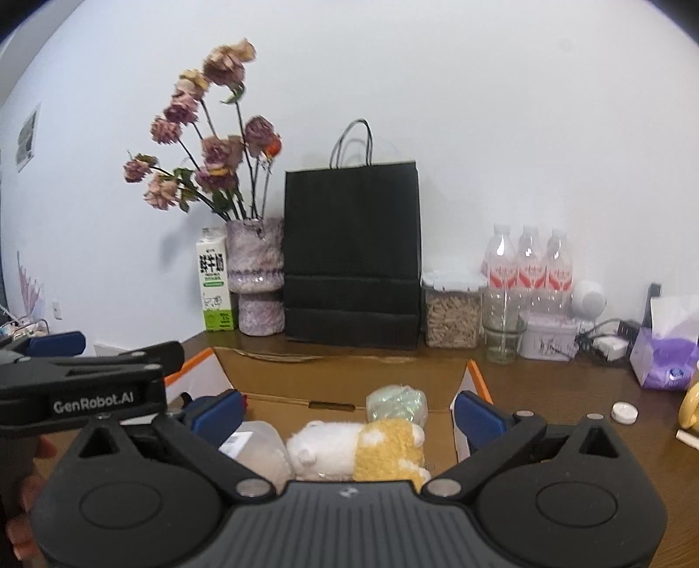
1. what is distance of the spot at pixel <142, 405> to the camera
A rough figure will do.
approximately 12 centimetres
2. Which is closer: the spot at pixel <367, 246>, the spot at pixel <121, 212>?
the spot at pixel <367, 246>
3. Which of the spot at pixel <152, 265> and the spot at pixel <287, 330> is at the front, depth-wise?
the spot at pixel <287, 330>
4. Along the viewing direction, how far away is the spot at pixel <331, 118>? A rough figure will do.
approximately 60 centimetres
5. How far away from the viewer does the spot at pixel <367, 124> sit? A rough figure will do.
approximately 59 centimetres
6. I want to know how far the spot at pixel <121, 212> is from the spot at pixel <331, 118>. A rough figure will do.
approximately 75 centimetres
